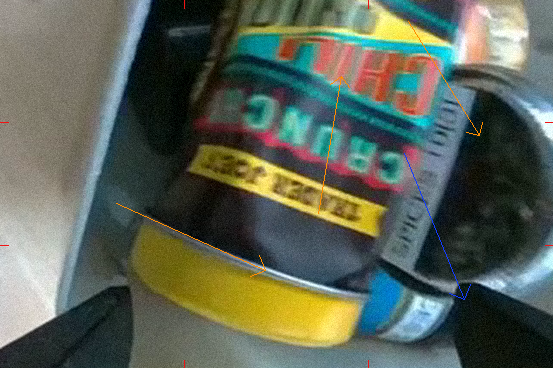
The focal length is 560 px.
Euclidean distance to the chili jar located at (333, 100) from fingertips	41 millimeters
